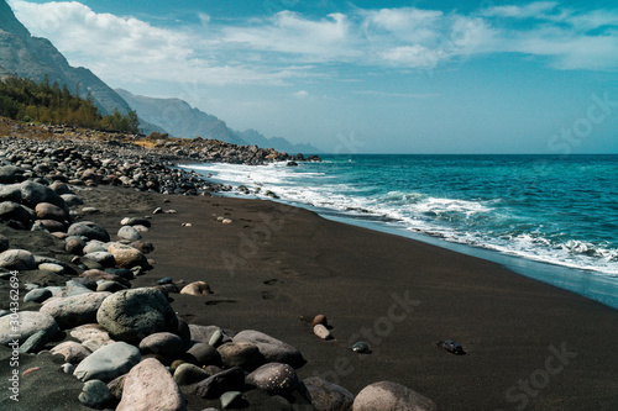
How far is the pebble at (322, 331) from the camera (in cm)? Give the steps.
Endpoints: (314, 325), (331, 338)
True size ≈ 20.1 cm
Size in pixels = √((331 − 314)² + (338 − 325)²) = 21 px
Focal length ≈ 350 px
Depth = focal length × true size / size in pixels = 350 × 20.1 / 21 = 335.0 cm
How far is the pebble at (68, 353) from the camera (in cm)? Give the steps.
Endpoints: (49, 350), (90, 353)
True size ≈ 25.2 cm
Size in pixels = √((90 − 49)² + (353 − 350)²) = 41 px
Depth = focal length × true size / size in pixels = 350 × 25.2 / 41 = 215.1 cm
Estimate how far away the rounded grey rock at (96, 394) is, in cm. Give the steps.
Endpoints: (78, 396), (111, 395)
True size ≈ 17.1 cm
Size in pixels = √((111 − 78)² + (396 − 395)²) = 33 px
Depth = focal length × true size / size in pixels = 350 × 17.1 / 33 = 181.4 cm
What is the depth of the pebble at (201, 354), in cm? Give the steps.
Endpoints: (185, 355), (220, 356)
True size ≈ 24.4 cm
Size in pixels = √((220 − 185)² + (356 − 355)²) = 35 px
Depth = focal length × true size / size in pixels = 350 × 24.4 / 35 = 244.0 cm
